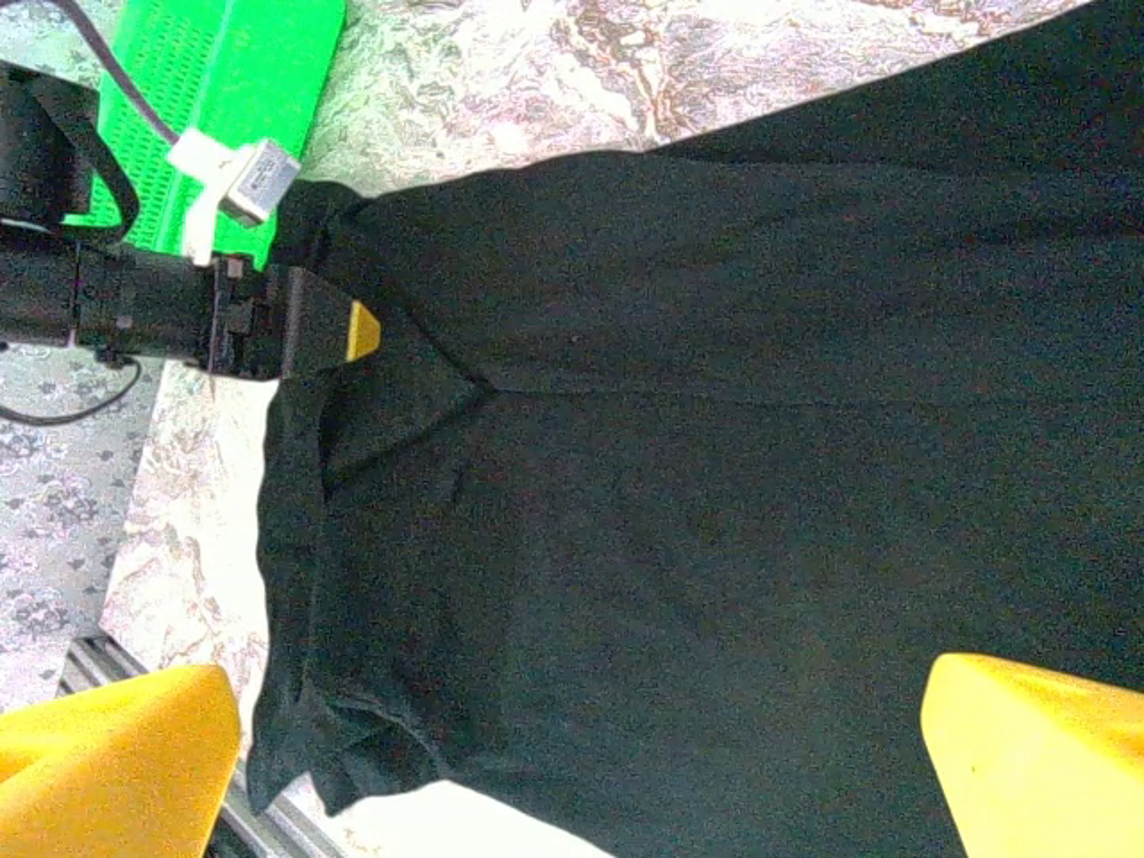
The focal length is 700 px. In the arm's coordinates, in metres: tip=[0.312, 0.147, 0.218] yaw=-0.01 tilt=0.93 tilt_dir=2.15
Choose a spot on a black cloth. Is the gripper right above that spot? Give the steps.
Black cloth: at (715, 449)
Going straight down, the gripper lands at: (921, 653)
Gap right in the image ≈ -0.070 m
Gap up in the image ≈ 0.087 m
Image right, in the arm's axes = (cos(yaw), sin(yaw)) = (cos(-0.01), sin(-0.01)) = (1.000, -0.010)
Image up, in the arm's axes = (-sin(yaw), cos(yaw)) = (0.010, 1.000)
Move = gap right × image right + gap up × image up = -0.070 × (1.000, -0.010) + 0.087 × (0.010, 1.000) = (-0.069, 0.088) m
Goal = tip + move = (0.312, 0.147) + (-0.069, 0.088) = (0.243, 0.235) m
Length of the move = √((-0.069)² + 0.088²) = 0.112 m
Lined up (within 0.02 m)? 0.112 ≥ 0.02, so no
